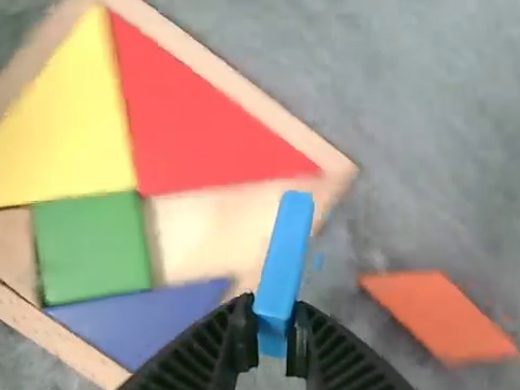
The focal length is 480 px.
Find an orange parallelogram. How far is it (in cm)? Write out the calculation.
Position in the image: (437, 315)
Opposite edges: (417, 341), (462, 292)
Apparent span = √((462 - 417)² + (341 - 292)²) = 67 px
True span ≈ 2.7 cm
Distance = focal length × true span / apparent span = 480 × 2.7 / 67 = 19.3 cm
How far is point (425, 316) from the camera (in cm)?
19.2
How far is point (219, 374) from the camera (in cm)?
9.9
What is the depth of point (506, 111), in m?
0.21
